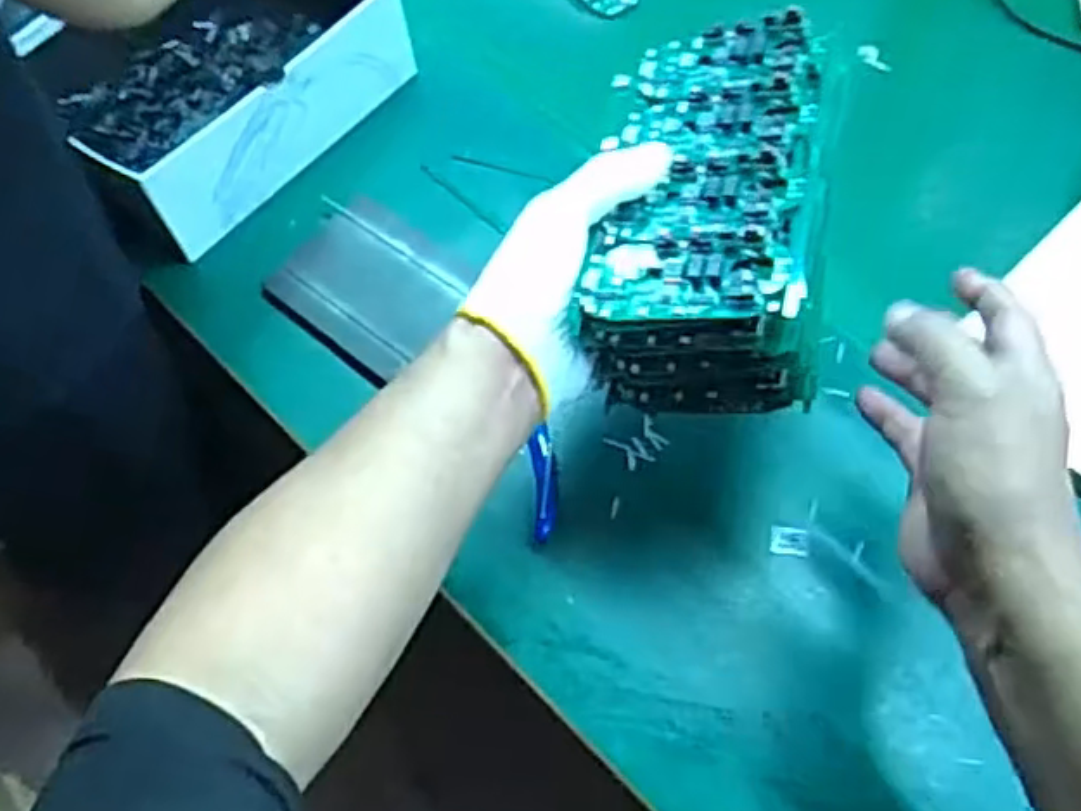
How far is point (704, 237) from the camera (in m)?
0.48
